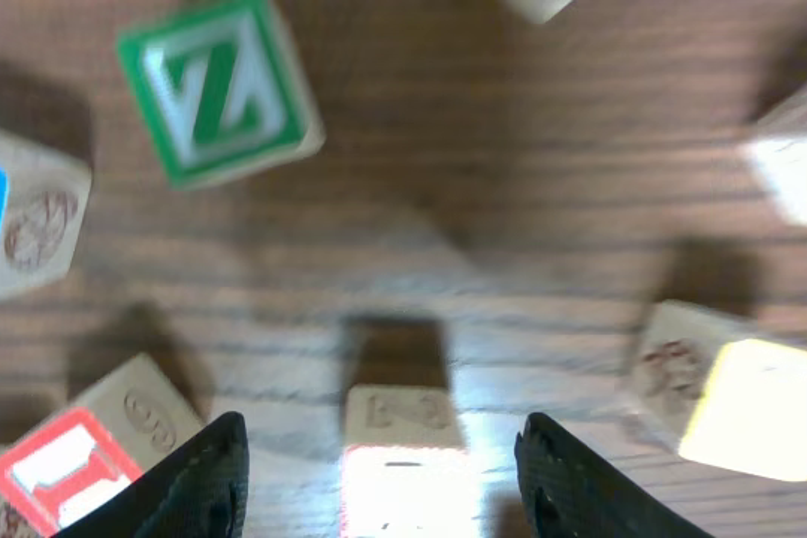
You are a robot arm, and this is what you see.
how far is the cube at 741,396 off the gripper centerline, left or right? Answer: Right by 8.2 cm
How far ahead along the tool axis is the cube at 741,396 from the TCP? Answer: 1.4 cm
